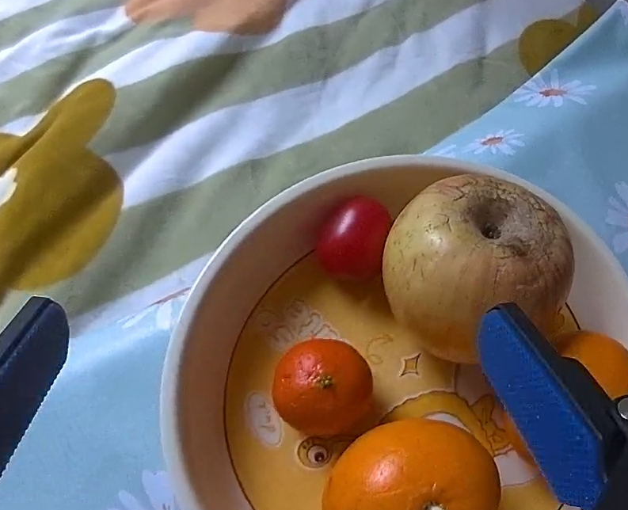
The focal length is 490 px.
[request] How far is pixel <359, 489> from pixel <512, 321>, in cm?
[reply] Roughly 7.3 centimetres in a straight line.
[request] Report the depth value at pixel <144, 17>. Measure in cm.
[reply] 53.9 centimetres or so.
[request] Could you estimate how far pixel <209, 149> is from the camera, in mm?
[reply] The camera is 461 millimetres from pixel <209, 149>.
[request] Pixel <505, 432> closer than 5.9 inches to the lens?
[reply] no
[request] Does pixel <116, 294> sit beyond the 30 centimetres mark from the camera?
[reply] yes
